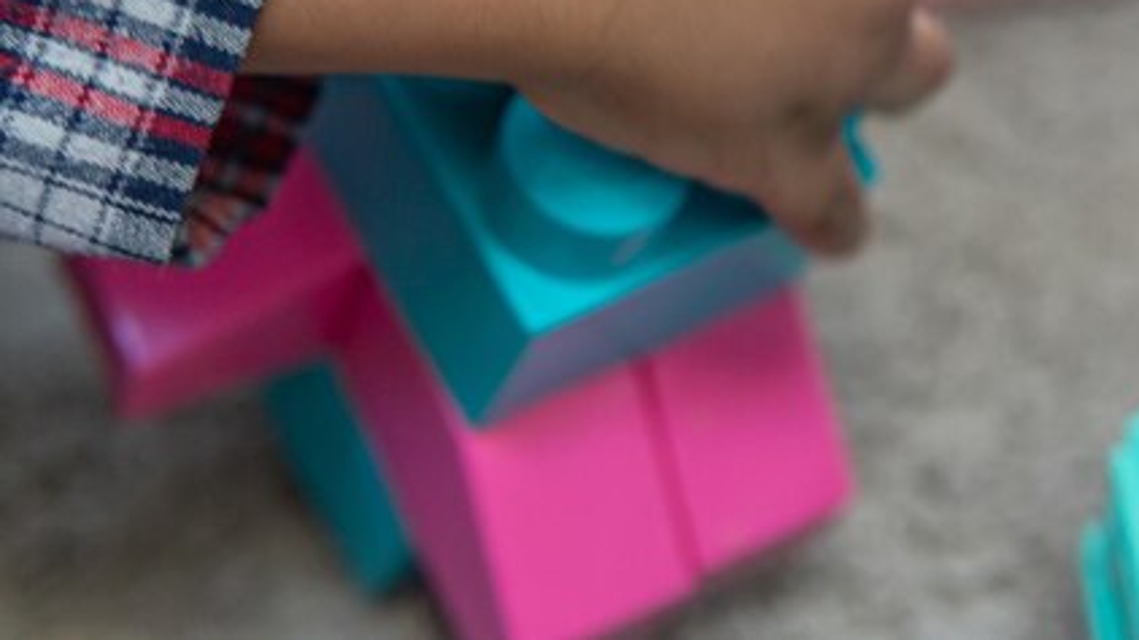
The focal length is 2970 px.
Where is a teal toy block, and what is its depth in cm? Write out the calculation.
Position in the image: (530, 236)
Endpoints: (314, 144), (730, 311)
Apparent span = sqrt((730 - 314)^2 + (311 - 144)^2) = 448 px
True span ≈ 5.9 cm
Depth = focal length * true span / apparent span = 2970 * 5.9 / 448 = 39.1 cm
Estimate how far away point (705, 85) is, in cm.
37.7
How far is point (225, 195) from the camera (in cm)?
39.1
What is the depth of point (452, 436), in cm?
40.5
